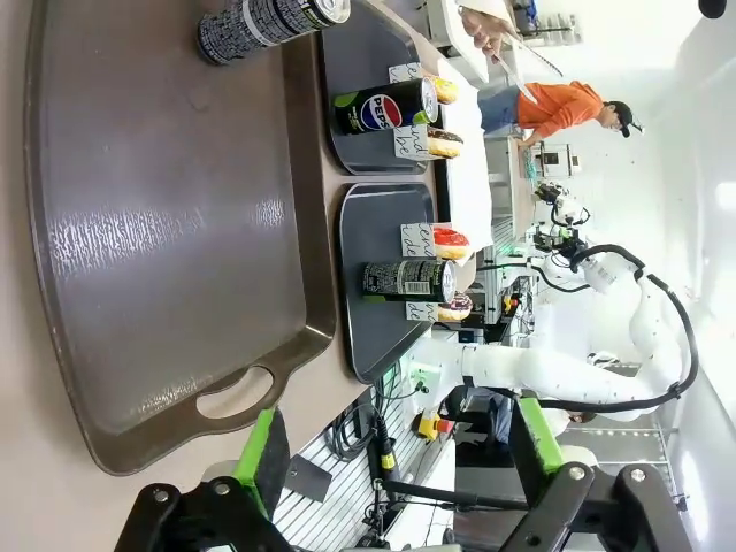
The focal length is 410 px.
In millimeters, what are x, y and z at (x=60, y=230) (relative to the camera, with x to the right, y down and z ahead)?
(-185, -39, 192)

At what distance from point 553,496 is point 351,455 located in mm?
833

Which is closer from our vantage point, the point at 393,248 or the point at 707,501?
the point at 393,248

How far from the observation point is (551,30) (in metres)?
3.345

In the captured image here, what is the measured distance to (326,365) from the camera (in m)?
0.476

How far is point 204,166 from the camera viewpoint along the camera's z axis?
0.953ft

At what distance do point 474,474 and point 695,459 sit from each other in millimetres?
2344

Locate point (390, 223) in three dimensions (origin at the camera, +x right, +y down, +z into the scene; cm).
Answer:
(2.1, -11.0, 61.2)

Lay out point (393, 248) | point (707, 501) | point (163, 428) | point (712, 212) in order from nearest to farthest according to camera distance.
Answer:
point (163, 428)
point (393, 248)
point (707, 501)
point (712, 212)

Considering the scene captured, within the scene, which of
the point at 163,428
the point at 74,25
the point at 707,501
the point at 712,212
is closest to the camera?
the point at 74,25

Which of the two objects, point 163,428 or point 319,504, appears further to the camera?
point 319,504

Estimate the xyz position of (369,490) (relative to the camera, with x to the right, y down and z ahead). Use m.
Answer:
(-0.016, 0.475, 0.947)

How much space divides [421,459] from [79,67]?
1338 mm

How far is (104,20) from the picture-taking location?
0.612 ft

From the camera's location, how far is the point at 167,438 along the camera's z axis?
255mm

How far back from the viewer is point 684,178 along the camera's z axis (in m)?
3.346

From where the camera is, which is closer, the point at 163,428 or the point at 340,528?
the point at 163,428

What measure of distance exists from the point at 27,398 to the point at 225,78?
0.922 ft

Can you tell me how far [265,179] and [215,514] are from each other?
321 millimetres

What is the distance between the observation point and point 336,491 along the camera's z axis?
0.797 meters

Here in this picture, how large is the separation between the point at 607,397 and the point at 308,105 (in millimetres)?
944

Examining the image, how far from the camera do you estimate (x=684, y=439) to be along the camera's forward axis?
338.9 centimetres

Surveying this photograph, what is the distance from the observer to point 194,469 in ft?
0.973
